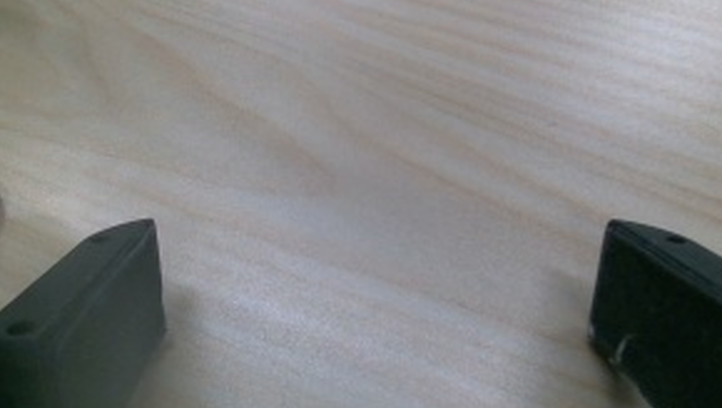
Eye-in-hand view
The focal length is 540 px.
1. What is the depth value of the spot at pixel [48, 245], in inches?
4.2
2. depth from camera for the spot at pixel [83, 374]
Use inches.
2.4
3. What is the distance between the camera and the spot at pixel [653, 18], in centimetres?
14.9
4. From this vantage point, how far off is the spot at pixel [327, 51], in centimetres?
13.8
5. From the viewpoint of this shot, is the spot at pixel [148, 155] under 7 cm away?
no
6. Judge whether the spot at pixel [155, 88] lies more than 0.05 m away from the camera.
yes
